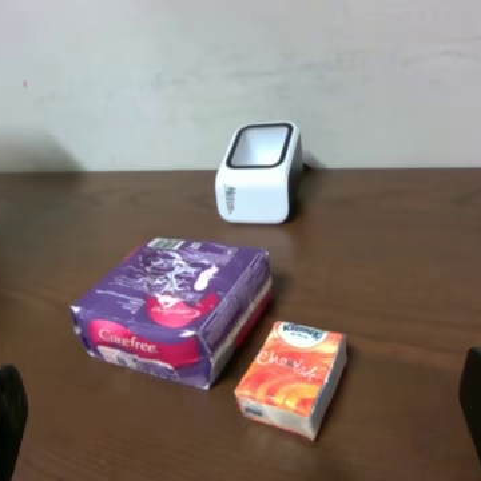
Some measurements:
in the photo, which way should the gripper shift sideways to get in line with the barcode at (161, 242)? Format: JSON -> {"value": "left"}
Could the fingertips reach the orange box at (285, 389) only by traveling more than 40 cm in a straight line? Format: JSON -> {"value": false}
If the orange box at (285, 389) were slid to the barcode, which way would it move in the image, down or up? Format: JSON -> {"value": "up"}
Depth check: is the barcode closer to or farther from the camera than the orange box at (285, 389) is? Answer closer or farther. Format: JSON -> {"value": "farther"}
